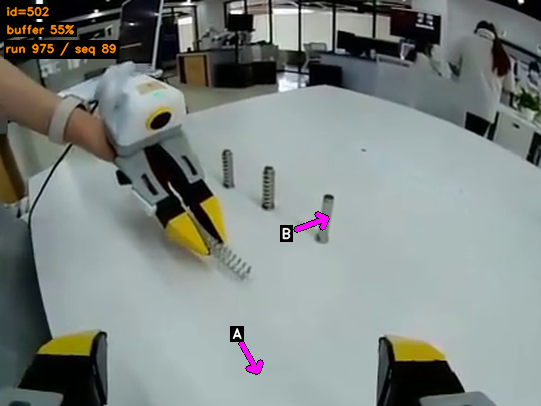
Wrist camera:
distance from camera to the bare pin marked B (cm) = 29.5
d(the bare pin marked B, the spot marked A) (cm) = 17.3
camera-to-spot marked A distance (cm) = 18.3
